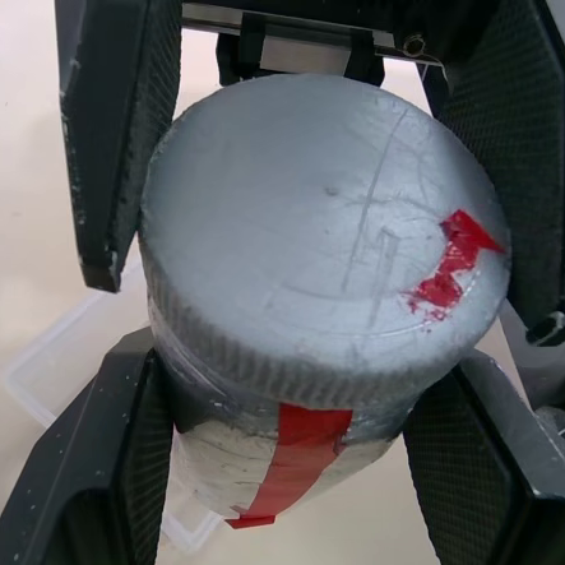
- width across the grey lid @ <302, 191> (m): 0.044
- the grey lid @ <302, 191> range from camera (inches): 2.4
